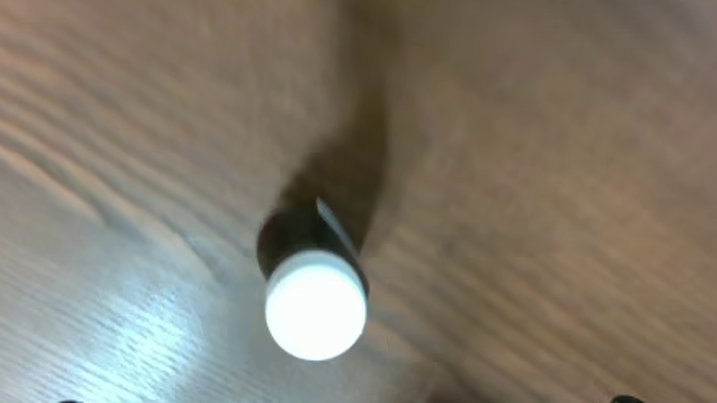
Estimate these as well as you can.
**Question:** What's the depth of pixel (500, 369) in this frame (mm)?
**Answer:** 280mm.

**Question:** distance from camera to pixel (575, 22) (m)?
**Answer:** 0.265m.

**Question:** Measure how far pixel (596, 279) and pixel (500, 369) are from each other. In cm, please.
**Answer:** 6.9cm.

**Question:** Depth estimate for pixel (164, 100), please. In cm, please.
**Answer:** 25.0cm.

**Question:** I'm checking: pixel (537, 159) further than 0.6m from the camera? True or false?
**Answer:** False.

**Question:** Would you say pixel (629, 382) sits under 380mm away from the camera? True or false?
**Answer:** True.

